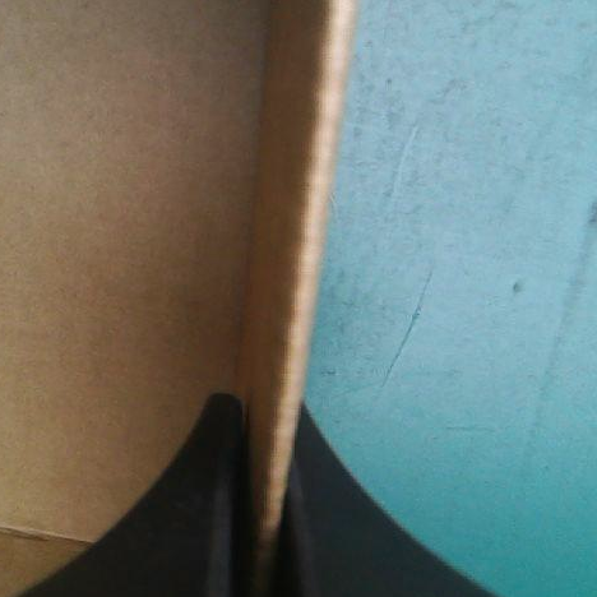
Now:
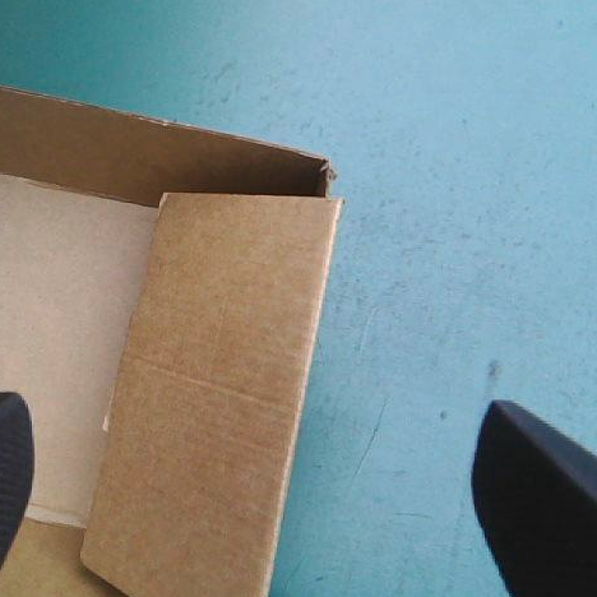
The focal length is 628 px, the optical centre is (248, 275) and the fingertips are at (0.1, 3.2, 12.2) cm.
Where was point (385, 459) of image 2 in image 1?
[430, 356]
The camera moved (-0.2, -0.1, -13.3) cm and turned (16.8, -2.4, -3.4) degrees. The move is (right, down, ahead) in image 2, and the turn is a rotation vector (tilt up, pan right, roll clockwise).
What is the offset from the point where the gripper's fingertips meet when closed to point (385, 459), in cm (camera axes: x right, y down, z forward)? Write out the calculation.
Match in image 1: (430, 356)
Lens distortion: small
With the camera's turn undone = (430, 356) rotated by (-16.8, 2.4, 3.4) degrees = (465, 572)
Parallax in y = 572 - 459 = 113 px
Pixels from centre = 572 - 275 = 297 px
Depth = (focal length × move down - pixels from centre × move ahead) / parallax = (628 × (-0.1) - 297 × (-13.3)) / 113 = (-62.8 - (-3950.1)) / 113 = 3887.3 / 113 = 34.4 cm
Right of the camera = (x - centre x) × depth / focal length = (385 - 248) × 34.4 / 628 = 7.5 cm
Down from the camera = (y - centre y) × depth / focal length = (459 - 275) × 34.4 / 628 = 10.1 cm
Offset = (right, down, depth) - fingertips = (7.5, 10.1, 34.4) - (0.1, 3.2, 12.2) = (7.4, 6.9, 22.2) cm
Between the fingers? no
